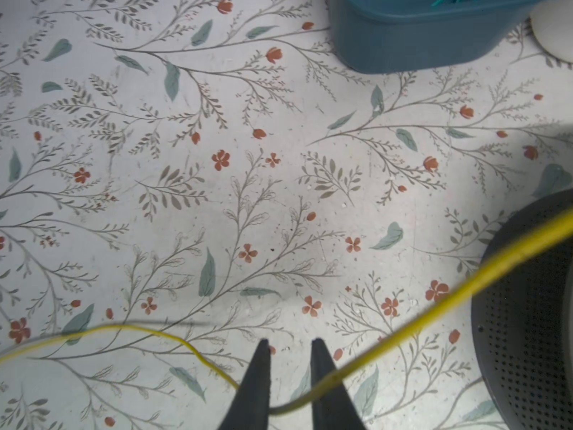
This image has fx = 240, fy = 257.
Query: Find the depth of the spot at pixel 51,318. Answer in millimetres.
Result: I'd estimate 199 millimetres.
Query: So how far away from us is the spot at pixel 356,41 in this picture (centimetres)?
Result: The depth is 17.7 centimetres.
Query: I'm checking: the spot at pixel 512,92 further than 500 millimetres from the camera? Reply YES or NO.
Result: NO
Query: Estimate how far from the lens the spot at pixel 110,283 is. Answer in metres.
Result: It's 0.200 metres away.
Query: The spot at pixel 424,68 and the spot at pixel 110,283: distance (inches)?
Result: About 12.2 inches.
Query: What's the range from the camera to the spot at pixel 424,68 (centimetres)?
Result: The camera is 20.1 centimetres from the spot at pixel 424,68.
